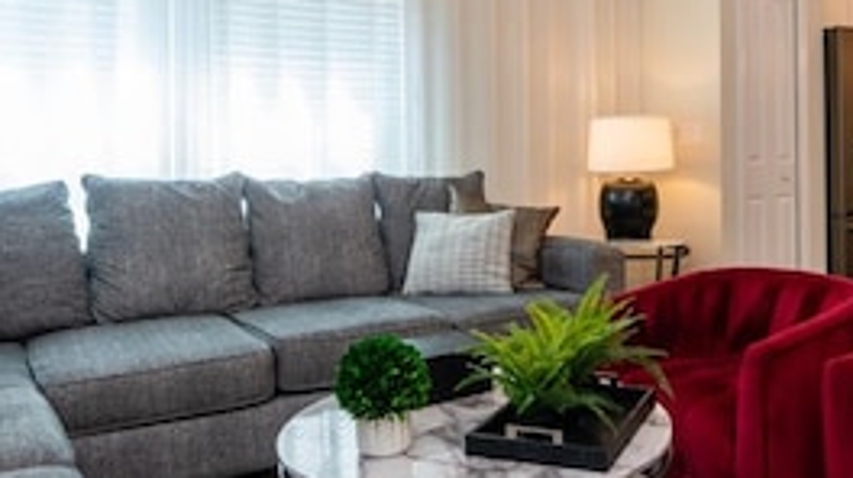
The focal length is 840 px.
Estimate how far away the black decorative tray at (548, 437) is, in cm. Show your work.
Opposite edges: (473, 427), (642, 426)
Real size ≈ 34.2 cm
Apparent size = √((642 − 473)² + (427 − 426)²) = 169 px
Distance from the camera = focal length × real size ÷ apparent size = 840 × 34.2 ÷ 169 = 170.0 cm
